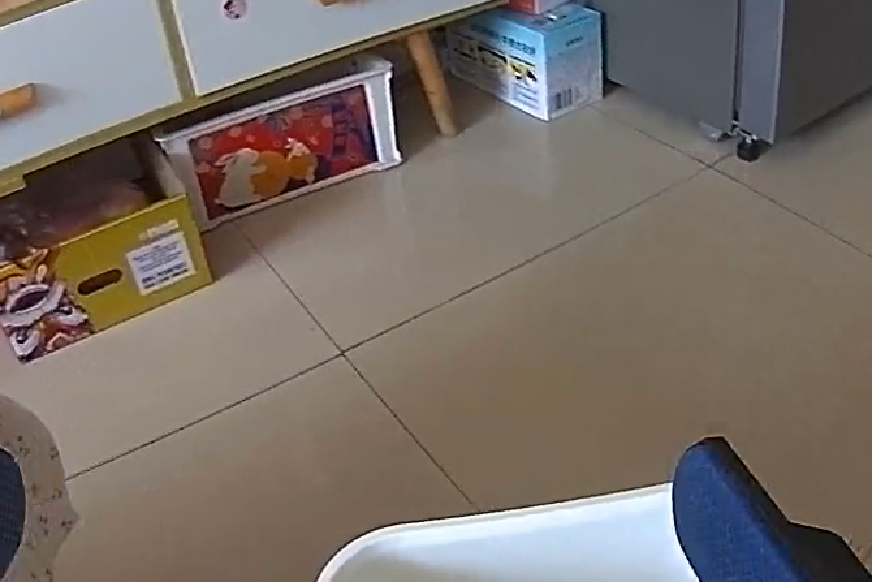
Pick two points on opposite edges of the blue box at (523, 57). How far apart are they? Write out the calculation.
Real size ~ 15.3 cm
Opposite edges: (523, 14), (525, 111)
Size in pixels = sqrt((525 - 523)**2 + (111 - 14)**2) = 97 px
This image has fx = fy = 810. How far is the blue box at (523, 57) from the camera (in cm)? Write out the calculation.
Depth = focal length * real size / size in pixels = 810 * 15.3 / 97 = 127.8 cm
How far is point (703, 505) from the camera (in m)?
0.097
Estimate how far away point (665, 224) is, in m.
0.954
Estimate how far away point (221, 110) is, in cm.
105.0
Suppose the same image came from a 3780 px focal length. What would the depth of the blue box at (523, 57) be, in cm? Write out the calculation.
Depth = focal length * real size / size in pixels = 3780 * 15.3 / 97 = 596.2 cm
